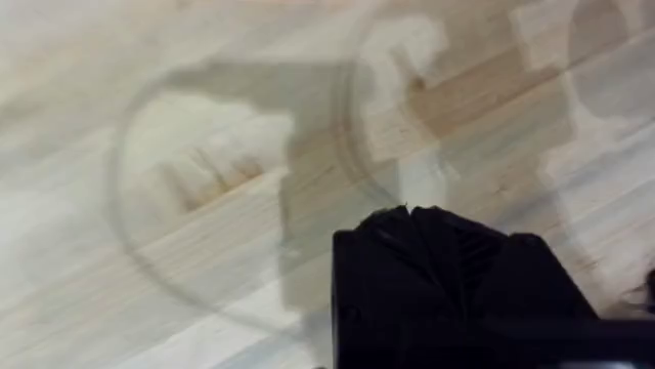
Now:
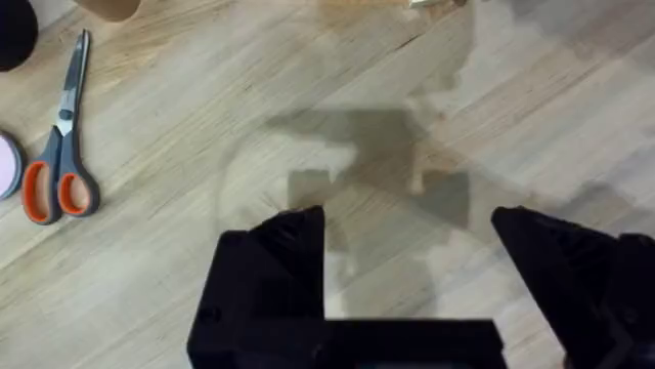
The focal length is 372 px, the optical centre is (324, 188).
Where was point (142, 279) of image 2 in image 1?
[13, 246]
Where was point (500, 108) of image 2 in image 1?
[485, 86]
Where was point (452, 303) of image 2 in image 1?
hidden
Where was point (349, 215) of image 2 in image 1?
[300, 189]
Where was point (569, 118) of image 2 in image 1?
[550, 108]
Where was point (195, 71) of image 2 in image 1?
out of view
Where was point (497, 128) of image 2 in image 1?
[478, 108]
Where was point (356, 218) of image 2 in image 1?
[308, 194]
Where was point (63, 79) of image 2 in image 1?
out of view
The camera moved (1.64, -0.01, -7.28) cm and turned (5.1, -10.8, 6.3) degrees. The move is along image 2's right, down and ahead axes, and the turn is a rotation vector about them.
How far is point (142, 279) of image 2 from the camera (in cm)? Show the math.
Match in image 1: (13, 246)
Lens distortion: small
Corrected for the turn = (13, 246) rotated by (-5.1, 10.8, -6.3) degrees = (121, 298)
Parallax in x = 121 - 142 = -21 px
Pixels from centre = 121 - 324 = -203 px
Depth = (focal length * move right - pixels from centre * move ahead) / parallax = (372 * 1.64 - (-203) * (-7.28)) / (-21) = (610.08 - 1477.84) / (-21) = -867.76 / (-21) = 41.3 cm
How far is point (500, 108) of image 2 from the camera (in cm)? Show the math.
Match in image 1: (485, 86)
Lens distortion: small
Corrected for the turn = (485, 86) rotated by (-5.1, 10.8, -6.3) degrees = (559, 90)
Parallax in x = 559 - 500 = 59 px
Pixels from centre = 559 - 324 = 235 px
Depth = (focal length * move right - pixels from centre * move ahead) / parallax = (372 * 1.64 - 235 * (-7.28)) / 59 = (610.08 - (-1710.8)) / 59 = 2320.88 / 59 = 39.3 cm
